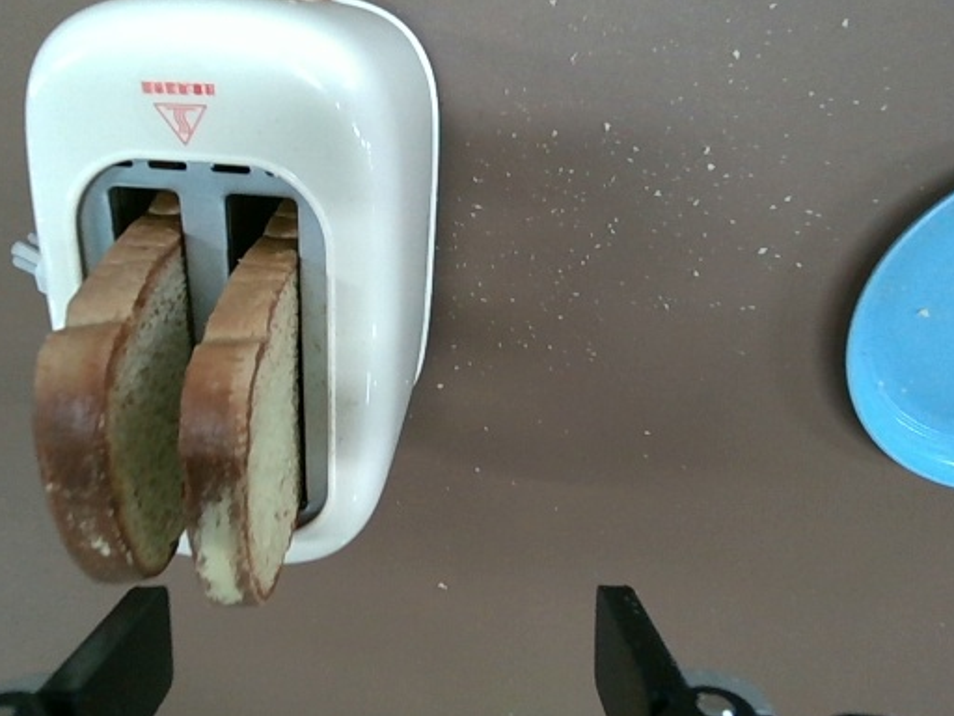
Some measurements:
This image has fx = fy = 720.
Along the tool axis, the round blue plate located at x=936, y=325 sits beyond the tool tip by 23.5 centimetres.
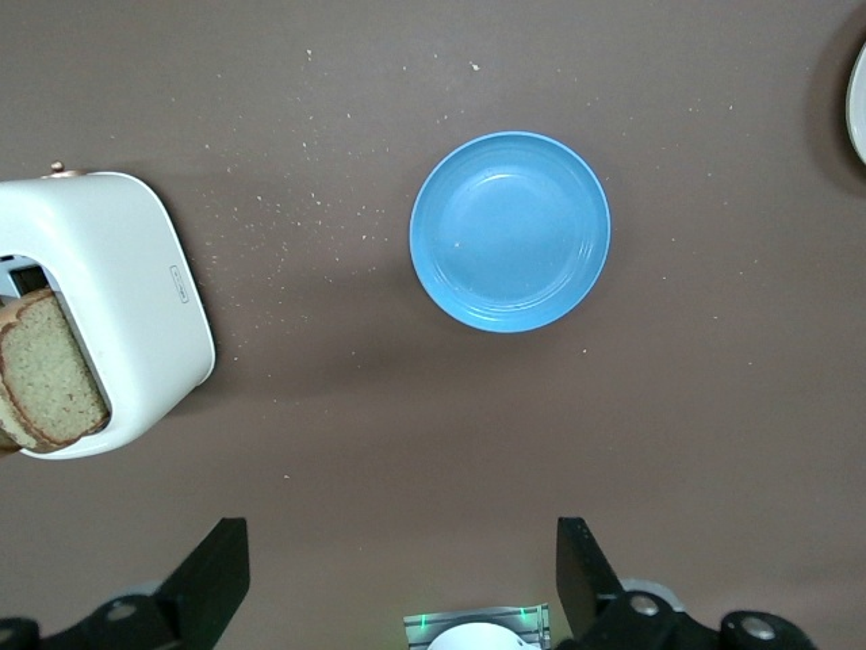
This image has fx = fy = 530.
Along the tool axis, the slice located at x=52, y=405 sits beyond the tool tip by 20.6 centimetres.
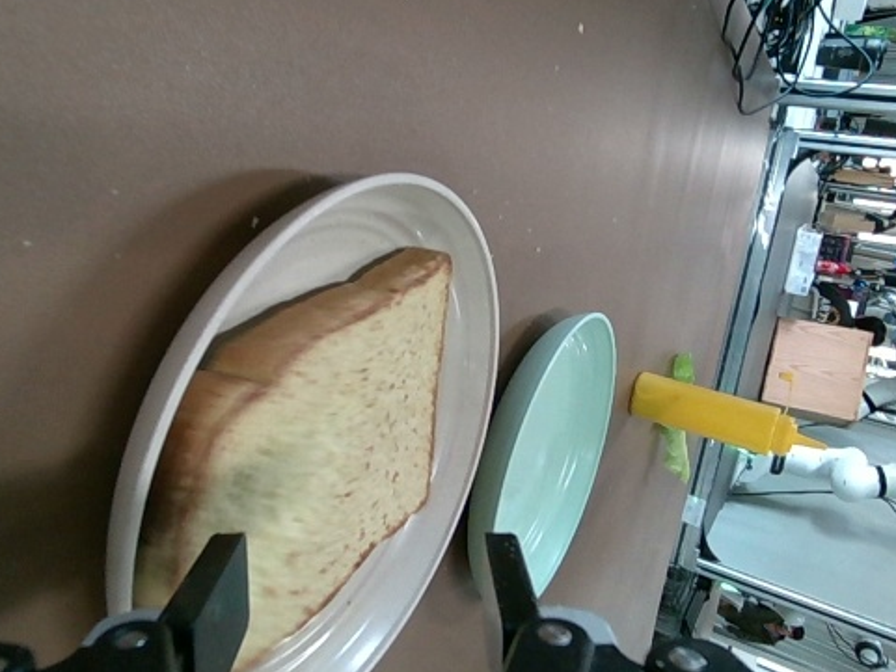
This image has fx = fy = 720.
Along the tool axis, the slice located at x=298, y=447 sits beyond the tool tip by 5.1 centimetres.
